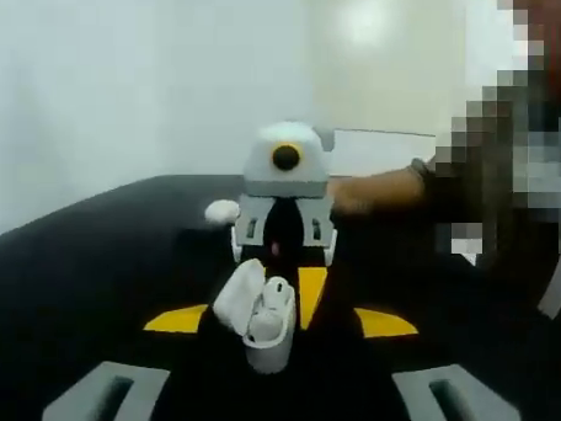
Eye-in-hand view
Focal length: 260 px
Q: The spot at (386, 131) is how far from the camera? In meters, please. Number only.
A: 0.743
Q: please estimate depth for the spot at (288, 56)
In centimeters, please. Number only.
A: 69.3
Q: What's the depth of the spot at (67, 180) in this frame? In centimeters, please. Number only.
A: 44.4
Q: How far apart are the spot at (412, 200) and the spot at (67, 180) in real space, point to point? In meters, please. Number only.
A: 0.692
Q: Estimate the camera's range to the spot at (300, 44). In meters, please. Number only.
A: 0.677
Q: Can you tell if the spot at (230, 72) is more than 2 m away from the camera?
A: No.
